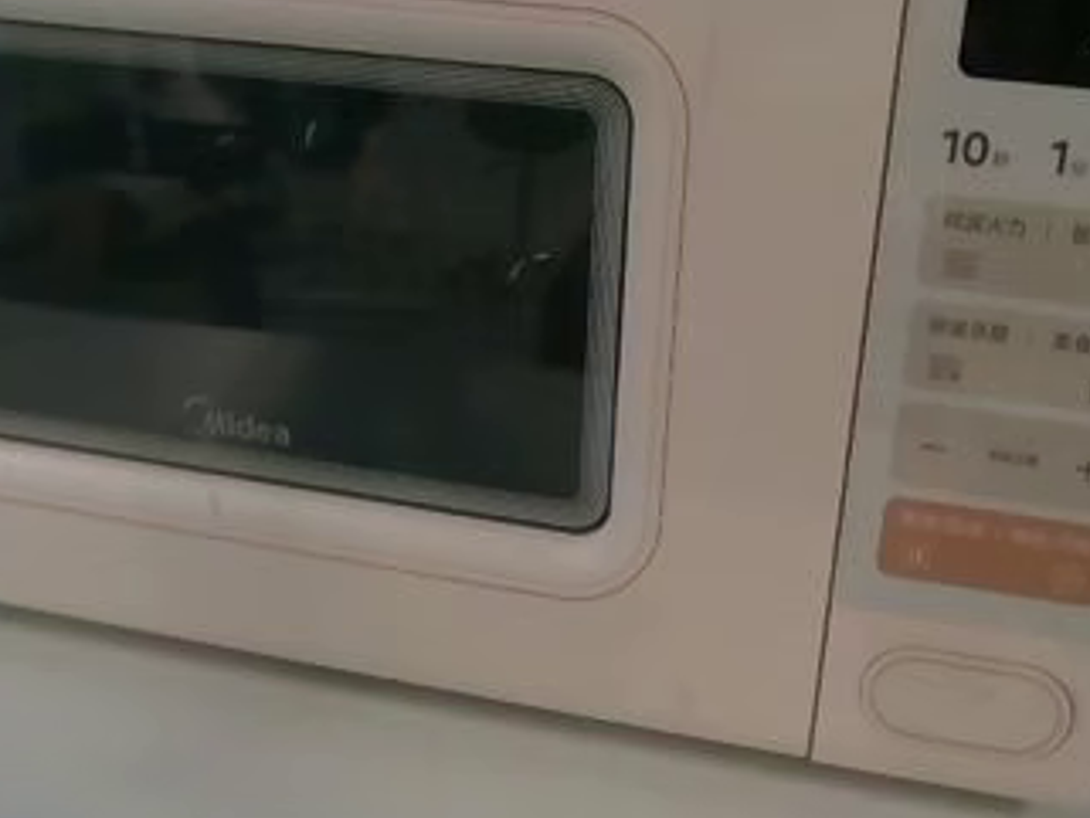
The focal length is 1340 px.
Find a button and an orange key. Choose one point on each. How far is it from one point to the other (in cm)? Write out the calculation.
Button: at (966, 700), depth ≈ 36.3 cm
Orange key: at (993, 554), depth ≈ 34.6 cm
Gap across the image ≈ 4.1 cm
Depth gap = 36.3 - 34.6 = 1.7 cm
Distance = √(gap across the image² + depth gap²) = √(4.1² + 1.7²) = 4.4 cm
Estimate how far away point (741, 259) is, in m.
0.33
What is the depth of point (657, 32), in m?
0.32
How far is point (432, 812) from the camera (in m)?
0.37
